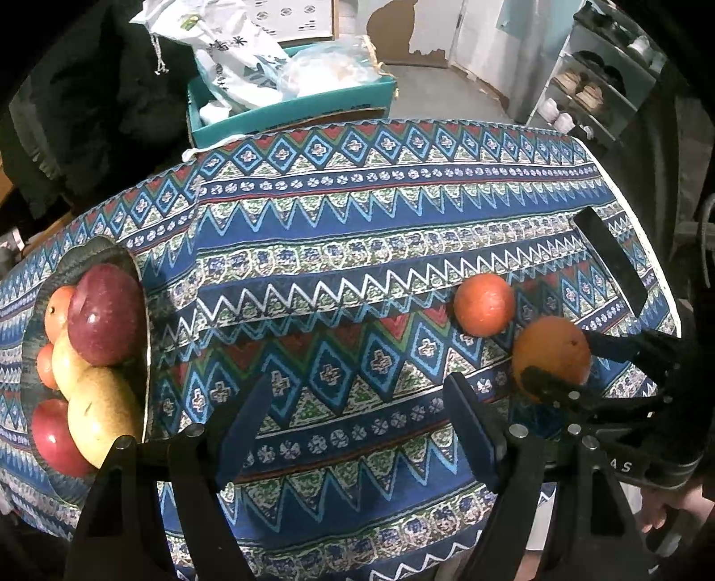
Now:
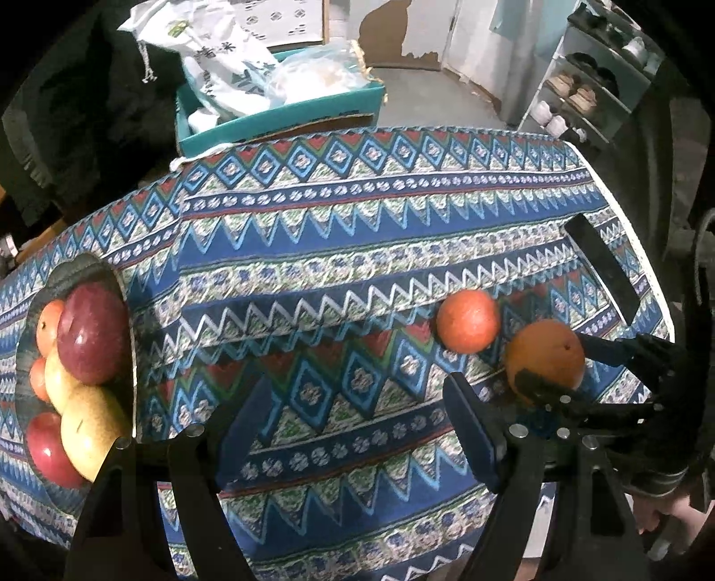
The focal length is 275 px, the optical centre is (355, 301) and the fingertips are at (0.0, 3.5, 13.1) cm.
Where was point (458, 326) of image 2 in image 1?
[475, 310]
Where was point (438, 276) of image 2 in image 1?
[453, 263]
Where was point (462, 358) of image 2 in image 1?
[478, 342]
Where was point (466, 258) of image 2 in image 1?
[480, 246]
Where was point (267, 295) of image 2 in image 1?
[286, 276]
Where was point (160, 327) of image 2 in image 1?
[174, 310]
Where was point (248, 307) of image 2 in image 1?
[267, 288]
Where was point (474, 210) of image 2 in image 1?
[487, 200]
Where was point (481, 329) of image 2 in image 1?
[497, 311]
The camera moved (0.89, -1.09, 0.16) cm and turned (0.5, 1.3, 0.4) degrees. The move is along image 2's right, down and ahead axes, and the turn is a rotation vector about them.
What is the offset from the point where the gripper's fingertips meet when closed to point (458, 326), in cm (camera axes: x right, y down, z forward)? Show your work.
Same point in image 1: (475, 310)
Lens distortion: too large to triangulate
Estimated depth ≈ 17.2 cm
Right of the camera ≈ 6.8 cm
Down from the camera ≈ 1.7 cm
From the fingertips = (right, down, depth) - fingertips = (6.8, 1.7, 17.2) - (0.0, 3.5, 13.1) = (6.8, -1.8, 4.1) cm
Between the fingers? no
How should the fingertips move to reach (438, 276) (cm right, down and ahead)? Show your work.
Same point in image 1: (453, 263)
Lens distortion: too large to triangulate
Estimated depth ≈ 22.3 cm
Right of the camera ≈ 6.9 cm
Down from the camera ≈ -2.1 cm
From the fingertips = (right, down, depth) - fingertips = (6.9, -2.1, 22.3) - (0.0, 3.5, 13.1) = (6.9, -5.6, 9.2) cm
Between the fingers? no
